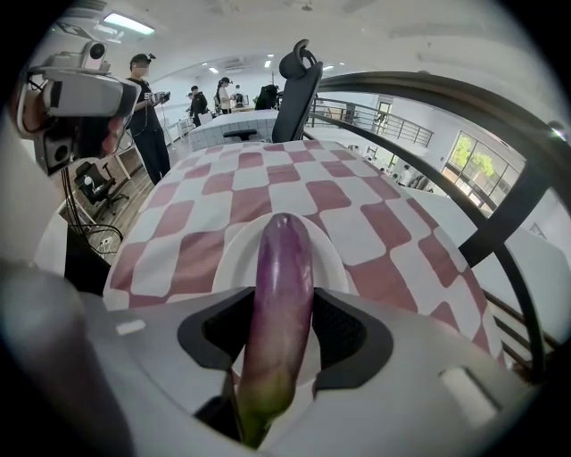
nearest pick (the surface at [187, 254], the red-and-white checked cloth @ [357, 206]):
The surface at [187, 254]
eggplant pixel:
[284, 294]
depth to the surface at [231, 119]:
40.6 inches
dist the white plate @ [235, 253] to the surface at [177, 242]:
4.1 inches
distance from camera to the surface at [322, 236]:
6.4 inches
